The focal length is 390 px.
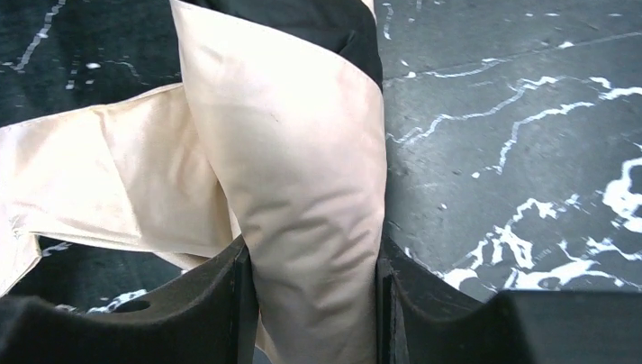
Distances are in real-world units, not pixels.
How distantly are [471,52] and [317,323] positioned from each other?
11.3cm

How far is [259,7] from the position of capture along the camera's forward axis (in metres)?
0.10

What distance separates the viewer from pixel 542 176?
15.4 cm

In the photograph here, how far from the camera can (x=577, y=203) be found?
0.15 metres

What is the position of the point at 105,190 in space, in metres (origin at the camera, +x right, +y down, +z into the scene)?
(-0.070, 0.003, 0.130)

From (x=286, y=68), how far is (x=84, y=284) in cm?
14.8

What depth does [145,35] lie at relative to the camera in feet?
0.51

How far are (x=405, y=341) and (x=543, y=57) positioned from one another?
12.4cm

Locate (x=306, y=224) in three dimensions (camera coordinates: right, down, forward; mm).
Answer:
(-4, 12, 108)

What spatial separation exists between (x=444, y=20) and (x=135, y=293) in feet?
0.57

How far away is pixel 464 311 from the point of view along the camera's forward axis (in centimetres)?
6.6

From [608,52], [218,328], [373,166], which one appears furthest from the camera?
[608,52]

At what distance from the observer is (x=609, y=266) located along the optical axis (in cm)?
15.8

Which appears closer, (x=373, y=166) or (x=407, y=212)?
(x=373, y=166)

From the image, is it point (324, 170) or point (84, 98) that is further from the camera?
point (84, 98)

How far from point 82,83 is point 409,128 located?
0.13m

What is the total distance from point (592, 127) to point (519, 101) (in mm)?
31

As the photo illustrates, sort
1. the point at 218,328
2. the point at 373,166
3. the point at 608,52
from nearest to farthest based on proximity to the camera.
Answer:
the point at 218,328 < the point at 373,166 < the point at 608,52

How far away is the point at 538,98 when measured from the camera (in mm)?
148

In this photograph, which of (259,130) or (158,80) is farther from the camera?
(158,80)

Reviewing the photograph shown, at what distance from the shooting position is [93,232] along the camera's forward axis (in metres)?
0.13

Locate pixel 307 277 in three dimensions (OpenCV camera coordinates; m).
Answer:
(-0.004, 0.028, 0.113)

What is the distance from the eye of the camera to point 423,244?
0.533 ft
